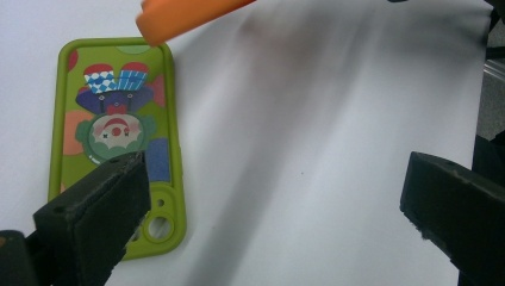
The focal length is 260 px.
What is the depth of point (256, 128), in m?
0.197
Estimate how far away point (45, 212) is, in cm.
5.4
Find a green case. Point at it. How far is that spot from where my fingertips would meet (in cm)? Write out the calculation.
Where the fingertips would meet: at (274, 160), depth ≈ 11.4 cm
Green case: at (116, 119), depth ≈ 17.1 cm
Ahead = object depth - fingertip depth = 17.1 - 11.4 = 5.7 cm
Right of the fingertips ≈ -10.0 cm
Down from the fingertips ≈ -2.3 cm
Total distance = sqrt(ahead^2 + right^2 + down^2) = sqrt(5.7^2 + (-10.0)^2 + (-2.3)^2) = 11.7 cm
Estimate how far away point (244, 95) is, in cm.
20.4
